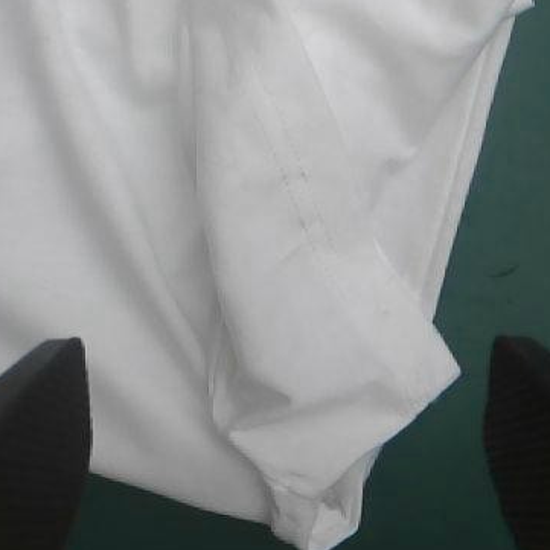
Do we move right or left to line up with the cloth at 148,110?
left

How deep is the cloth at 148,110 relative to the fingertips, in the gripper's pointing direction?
about 14.3 centimeters

